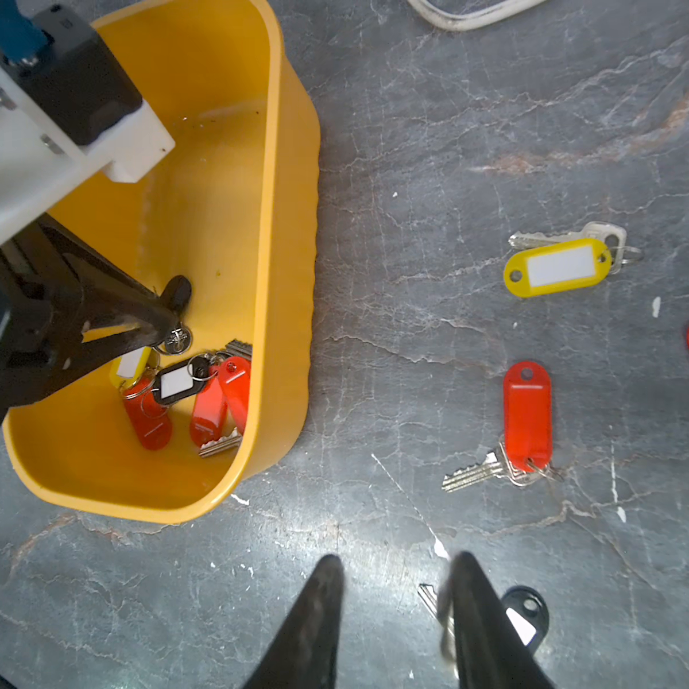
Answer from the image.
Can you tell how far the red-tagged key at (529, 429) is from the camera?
186 millimetres
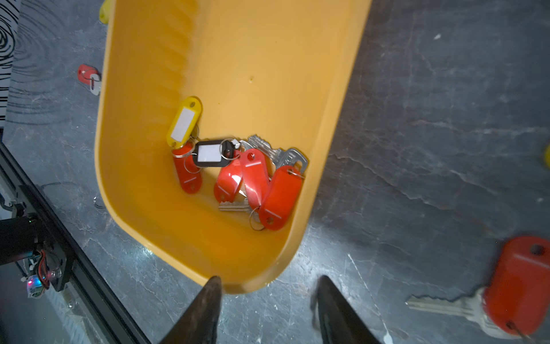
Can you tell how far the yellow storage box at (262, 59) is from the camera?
154 millimetres
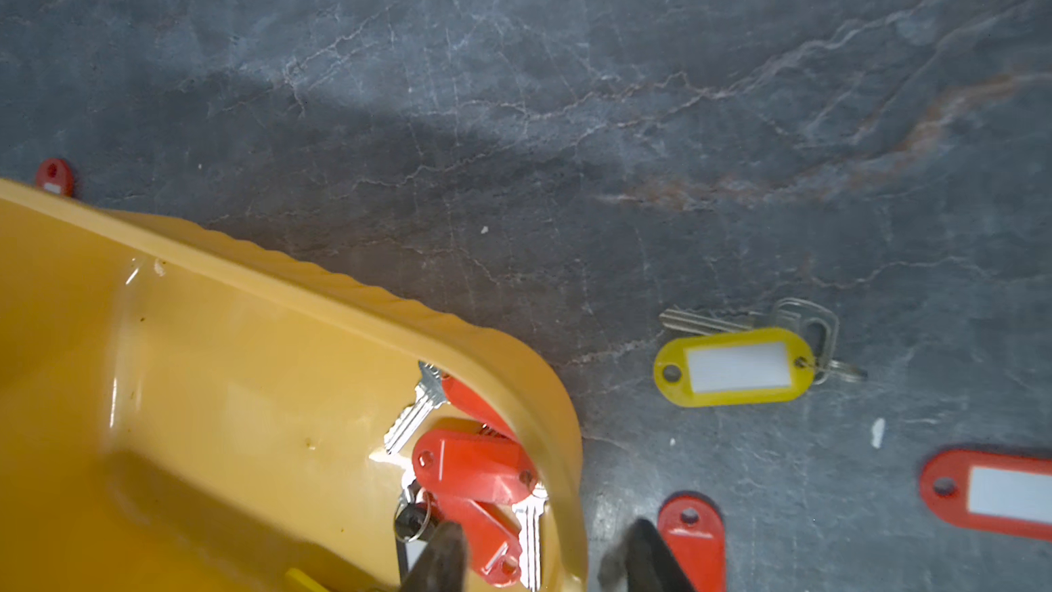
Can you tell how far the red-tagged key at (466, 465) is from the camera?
166 millimetres
